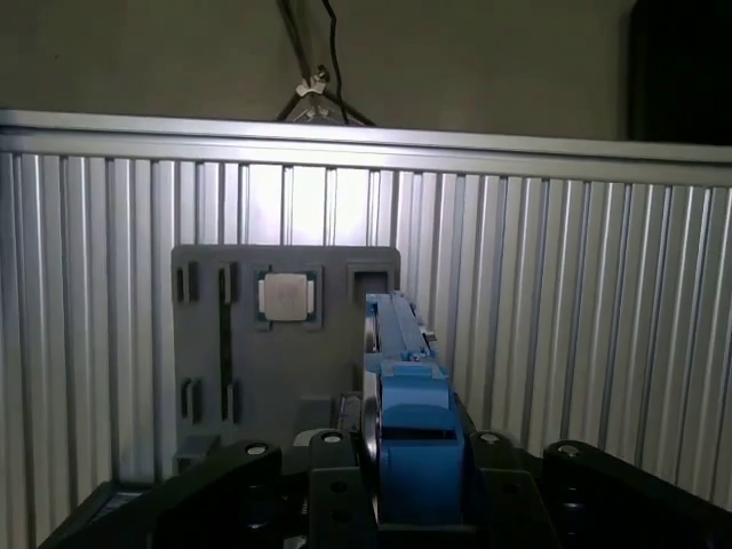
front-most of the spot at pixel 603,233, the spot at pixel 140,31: spot at pixel 603,233
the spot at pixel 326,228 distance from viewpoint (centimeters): 41.5
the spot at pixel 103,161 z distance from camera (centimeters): 40.2
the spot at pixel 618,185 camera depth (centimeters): 42.3
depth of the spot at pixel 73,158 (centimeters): 40.1
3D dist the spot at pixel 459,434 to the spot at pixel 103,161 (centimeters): 41.2
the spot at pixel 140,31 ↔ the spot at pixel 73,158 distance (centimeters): 99.0
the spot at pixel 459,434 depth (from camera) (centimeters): 11.8
